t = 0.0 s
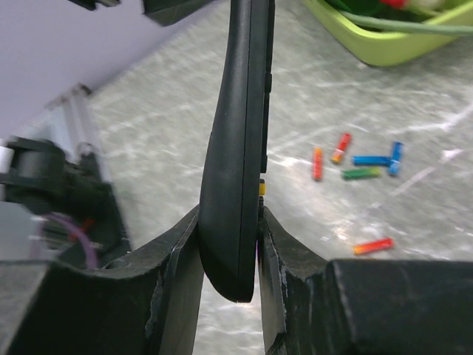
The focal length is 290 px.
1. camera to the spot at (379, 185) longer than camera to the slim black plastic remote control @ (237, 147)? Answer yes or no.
yes
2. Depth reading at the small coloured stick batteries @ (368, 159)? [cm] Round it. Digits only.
36
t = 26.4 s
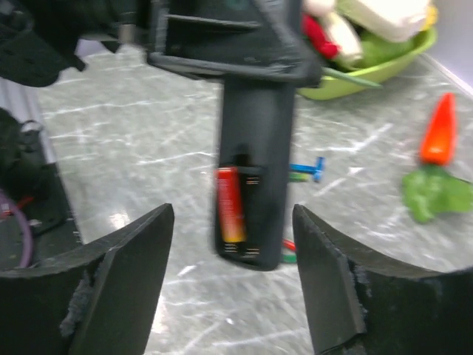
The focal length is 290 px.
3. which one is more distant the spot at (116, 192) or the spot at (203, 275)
spot at (116, 192)
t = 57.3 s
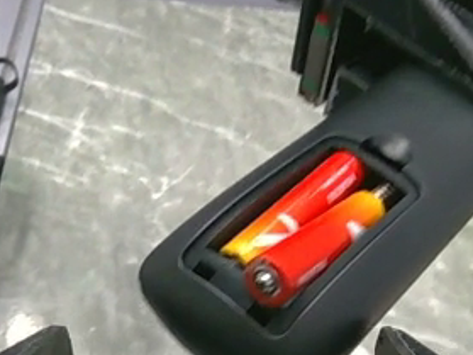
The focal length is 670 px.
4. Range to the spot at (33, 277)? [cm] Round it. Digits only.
46
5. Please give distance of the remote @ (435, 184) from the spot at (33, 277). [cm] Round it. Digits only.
36
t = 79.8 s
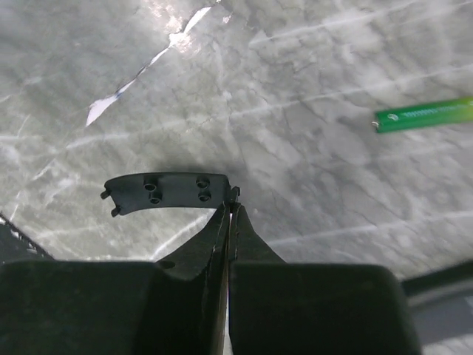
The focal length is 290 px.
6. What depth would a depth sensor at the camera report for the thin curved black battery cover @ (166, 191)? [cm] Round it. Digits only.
15
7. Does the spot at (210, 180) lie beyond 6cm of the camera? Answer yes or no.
yes
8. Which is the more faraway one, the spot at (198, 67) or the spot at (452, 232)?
spot at (452, 232)
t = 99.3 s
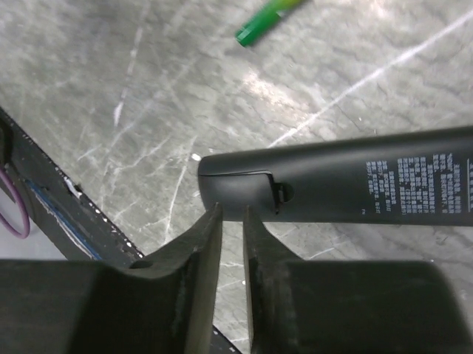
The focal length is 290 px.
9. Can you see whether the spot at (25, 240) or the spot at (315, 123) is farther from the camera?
spot at (25, 240)
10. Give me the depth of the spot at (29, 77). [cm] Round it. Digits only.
30
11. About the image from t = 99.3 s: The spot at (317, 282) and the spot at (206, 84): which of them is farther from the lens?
spot at (206, 84)
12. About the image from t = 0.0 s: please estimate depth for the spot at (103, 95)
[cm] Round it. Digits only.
60
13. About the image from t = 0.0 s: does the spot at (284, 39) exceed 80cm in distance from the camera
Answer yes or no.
no
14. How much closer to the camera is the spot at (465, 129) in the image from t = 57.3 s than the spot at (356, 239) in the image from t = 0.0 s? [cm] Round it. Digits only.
16
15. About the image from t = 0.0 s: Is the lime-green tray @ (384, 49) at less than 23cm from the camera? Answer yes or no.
no
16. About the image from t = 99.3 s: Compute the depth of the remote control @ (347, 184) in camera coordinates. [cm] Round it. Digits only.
15
